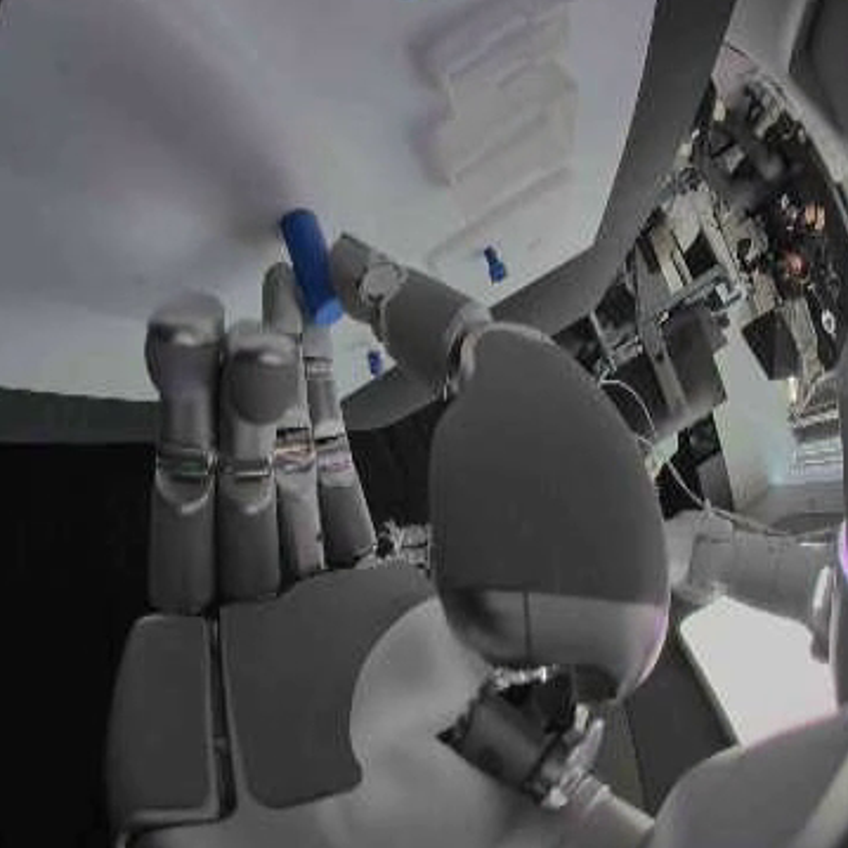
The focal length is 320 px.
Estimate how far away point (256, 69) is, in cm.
8.0
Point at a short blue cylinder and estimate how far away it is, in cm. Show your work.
Pixel: (305, 239)
Opposite edges: (295, 210), (330, 322)
Apparent size = sqrt((330 - 295)**2 + (322 - 210)**2) = 117 px
Real size ~ 4.4 cm
Distance from the camera = focal length * real size / apparent size = 320 * 4.4 / 117 = 12.0 cm
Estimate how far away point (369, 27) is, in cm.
8.2
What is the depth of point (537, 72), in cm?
11.2
